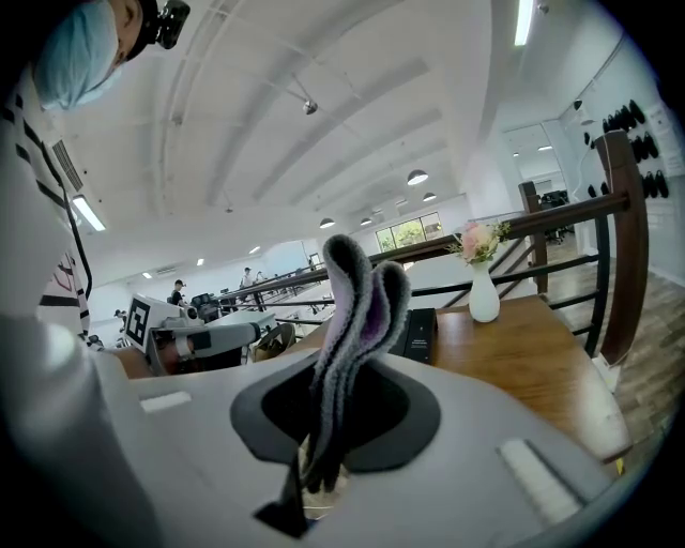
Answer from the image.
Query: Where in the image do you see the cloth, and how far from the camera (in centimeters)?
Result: column 355, row 311, 7.5 cm
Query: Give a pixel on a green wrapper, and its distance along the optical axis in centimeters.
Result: I don't see the green wrapper anywhere in the frame.
